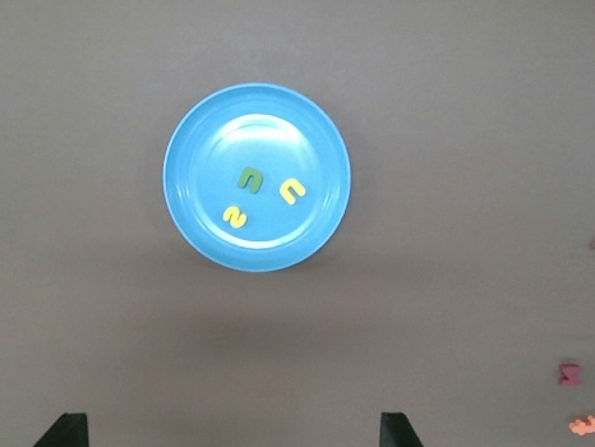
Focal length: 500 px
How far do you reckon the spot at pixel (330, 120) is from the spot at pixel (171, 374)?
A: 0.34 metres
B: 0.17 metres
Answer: A: 0.34 metres
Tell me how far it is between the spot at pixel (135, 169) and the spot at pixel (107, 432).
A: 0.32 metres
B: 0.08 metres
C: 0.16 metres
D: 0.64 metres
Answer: A: 0.32 metres
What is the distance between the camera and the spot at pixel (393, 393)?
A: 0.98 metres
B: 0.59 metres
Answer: B: 0.59 metres
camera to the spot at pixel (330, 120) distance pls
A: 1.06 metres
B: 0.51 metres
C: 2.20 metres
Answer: B: 0.51 metres
